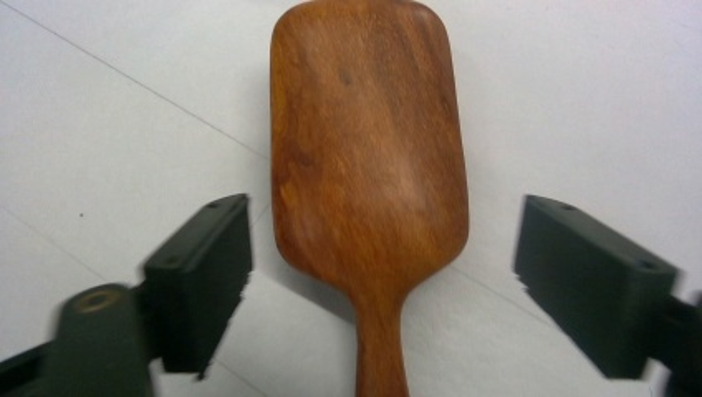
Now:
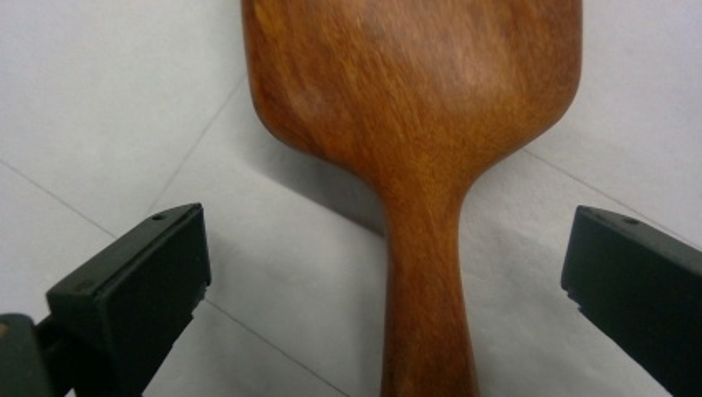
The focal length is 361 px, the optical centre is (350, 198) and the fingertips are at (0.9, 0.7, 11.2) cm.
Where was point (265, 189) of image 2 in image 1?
[275, 291]
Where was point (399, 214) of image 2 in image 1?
[364, 315]
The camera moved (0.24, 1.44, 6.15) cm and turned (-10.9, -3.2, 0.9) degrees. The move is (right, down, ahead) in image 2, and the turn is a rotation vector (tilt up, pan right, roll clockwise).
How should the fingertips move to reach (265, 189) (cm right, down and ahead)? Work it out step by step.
In image 1: (275, 291)
Lens distortion: small
Corrected for the turn = (275, 291) rotated by (10.9, 3.2, -0.9) degrees = (299, 221)
Parallax in x = 299 - 265 = 34 px
Pixels from centre = 299 - 350 = -51 px
Depth = (focal length * move right - pixels from centre * move ahead) / parallax = (361 * 0.24 - (-51) * 6.15) / 34 = (86.64 - (-313.65)) / 34 = 400.29 / 34 = 11.8 cm
Right of the camera = (x - centre x) * depth / focal length = (265 - 350) * 11.8 / 361 = -2.8 cm
Down from the camera = (y - centre y) * depth / focal length = (189 - 198) * 11.8 / 361 = -0.3 cm
From the fingertips = (right, down, depth) - fingertips = (-2.8, -0.3, 11.8) - (0.9, 0.7, 11.2) = (-3.7, -1.0, 0.6) cm
Between the fingers? maybe
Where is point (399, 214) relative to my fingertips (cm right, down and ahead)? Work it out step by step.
In image 1: (364, 315)
Lens distortion: small
Corrected for the turn = (364, 315) rotated by (10.9, 3.2, -0.9) degrees = (385, 243)
Parallax in y = 243 - 214 = 29 px
Pixels from centre = 243 - 198 = 45 px
Depth = (focal length * move down - pixels from centre * move ahead) / parallax = (361 * 1.44 - 45 * 6.15) / 29 = (519.84 - 276.75) / 29 = 243.09 / 29 = 8.4 cm
Right of the camera = (x - centre x) * depth / focal length = (399 - 350) * 8.4 / 361 = 1.1 cm
Down from the camera = (y - centre y) * depth / focal length = (214 - 198) * 8.4 / 361 = 0.4 cm
From the fingertips = (right, down, depth) - fingertips = (1.1, 0.4, 8.4) - (0.9, 0.7, 11.2) = (0.2, -0.3, -2.8) cm
Between the fingers? maybe
